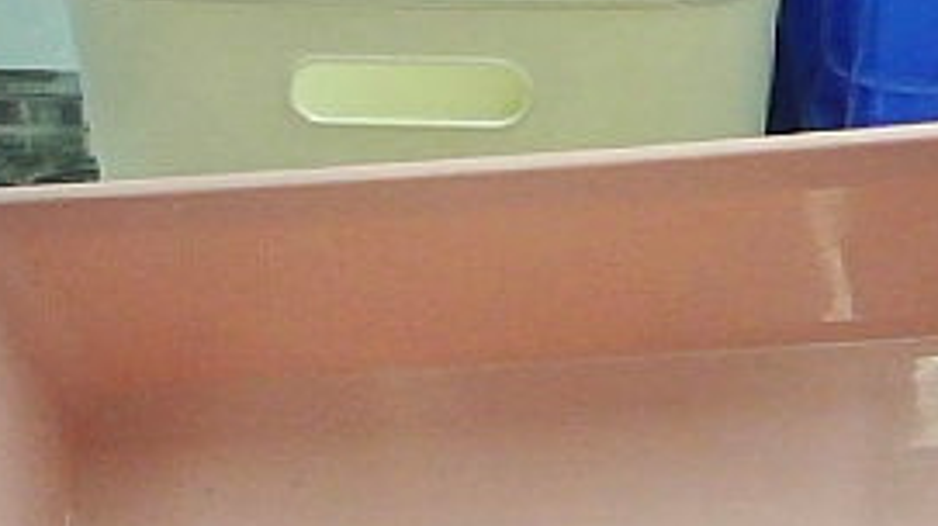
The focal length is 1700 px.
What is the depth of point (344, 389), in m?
0.47
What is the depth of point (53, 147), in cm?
95.1
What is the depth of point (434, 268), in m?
0.43
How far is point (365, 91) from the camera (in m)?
0.94
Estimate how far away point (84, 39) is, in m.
0.56
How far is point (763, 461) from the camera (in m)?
0.46
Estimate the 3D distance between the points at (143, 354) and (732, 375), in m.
0.16
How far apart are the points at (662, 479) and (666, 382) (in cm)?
2.9
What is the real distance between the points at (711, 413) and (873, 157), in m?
0.10
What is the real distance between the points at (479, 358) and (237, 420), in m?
0.07
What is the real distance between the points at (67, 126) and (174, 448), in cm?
52.4
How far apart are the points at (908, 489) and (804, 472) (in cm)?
2.8
